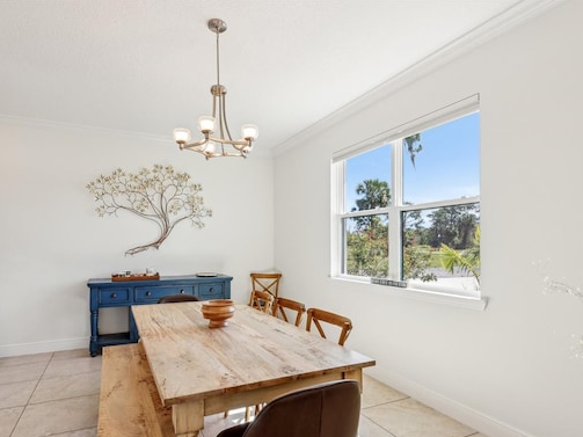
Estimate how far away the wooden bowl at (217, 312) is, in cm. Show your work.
Endpoints: (201, 310), (234, 310)
Physical span ~ 20.6 cm
Span in pixels = 234 - 201 = 33 px
Focal length ~ 340 px
Depth = focal length * physical span / span in pixels = 340 * 20.6 / 33 = 212.2 cm
